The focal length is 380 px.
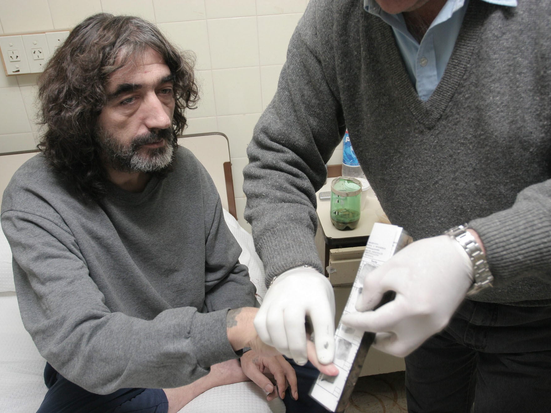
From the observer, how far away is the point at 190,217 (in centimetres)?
113

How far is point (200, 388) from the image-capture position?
40.5 inches

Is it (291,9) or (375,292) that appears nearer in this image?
(375,292)

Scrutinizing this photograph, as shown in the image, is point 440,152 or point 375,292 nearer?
point 375,292

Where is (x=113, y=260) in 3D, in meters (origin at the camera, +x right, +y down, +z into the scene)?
(-0.42, 0.14, 0.96)

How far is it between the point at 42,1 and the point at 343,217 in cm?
143

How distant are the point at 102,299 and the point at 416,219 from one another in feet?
2.24

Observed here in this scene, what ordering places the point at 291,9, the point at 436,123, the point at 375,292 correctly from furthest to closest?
the point at 291,9 > the point at 436,123 > the point at 375,292

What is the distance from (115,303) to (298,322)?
23.2 inches

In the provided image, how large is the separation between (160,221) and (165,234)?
4 centimetres

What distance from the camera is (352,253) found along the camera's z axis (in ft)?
4.20

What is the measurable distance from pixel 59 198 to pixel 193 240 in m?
0.37

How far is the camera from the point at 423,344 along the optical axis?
2.98ft

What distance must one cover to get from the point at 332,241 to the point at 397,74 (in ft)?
2.32

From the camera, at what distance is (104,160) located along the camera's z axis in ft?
3.34

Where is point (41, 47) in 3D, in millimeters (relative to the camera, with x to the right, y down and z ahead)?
(-939, -637, 1488)

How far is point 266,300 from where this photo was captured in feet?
1.99

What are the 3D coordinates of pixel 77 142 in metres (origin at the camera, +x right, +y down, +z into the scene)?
(-0.51, -0.16, 0.95)

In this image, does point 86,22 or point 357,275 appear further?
point 86,22

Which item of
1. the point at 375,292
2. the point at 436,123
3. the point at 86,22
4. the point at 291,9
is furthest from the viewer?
the point at 291,9

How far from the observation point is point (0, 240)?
1.39 m

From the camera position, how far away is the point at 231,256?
1.17 m

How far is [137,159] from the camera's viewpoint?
99cm
